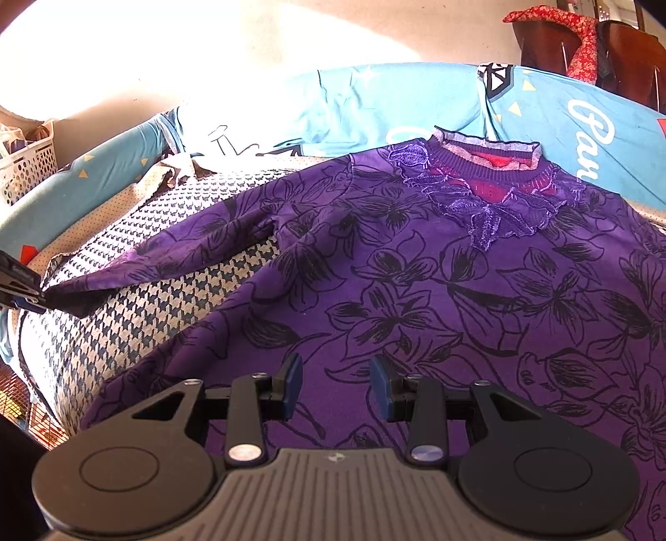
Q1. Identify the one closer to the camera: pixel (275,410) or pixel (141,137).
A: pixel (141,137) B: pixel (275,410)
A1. B

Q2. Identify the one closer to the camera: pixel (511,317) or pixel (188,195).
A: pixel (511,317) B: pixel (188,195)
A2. A

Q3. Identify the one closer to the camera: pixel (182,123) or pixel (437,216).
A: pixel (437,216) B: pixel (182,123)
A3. A

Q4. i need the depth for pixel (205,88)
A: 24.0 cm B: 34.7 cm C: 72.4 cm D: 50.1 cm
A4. C

